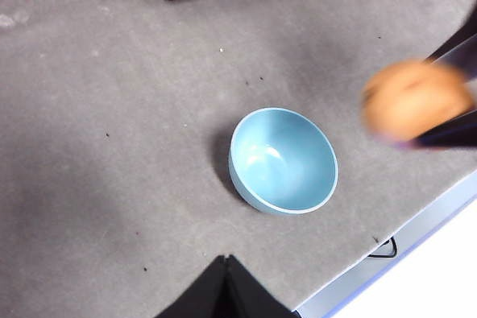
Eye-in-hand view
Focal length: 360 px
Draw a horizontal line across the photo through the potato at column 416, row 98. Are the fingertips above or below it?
below
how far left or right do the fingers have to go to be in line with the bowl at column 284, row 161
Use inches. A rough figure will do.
3 to the right
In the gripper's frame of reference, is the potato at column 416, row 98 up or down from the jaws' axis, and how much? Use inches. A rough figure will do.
2 up
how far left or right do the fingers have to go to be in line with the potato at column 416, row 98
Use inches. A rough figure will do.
4 to the right
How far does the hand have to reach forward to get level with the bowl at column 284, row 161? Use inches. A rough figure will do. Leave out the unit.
12
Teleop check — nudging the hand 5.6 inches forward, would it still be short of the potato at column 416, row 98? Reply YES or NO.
NO
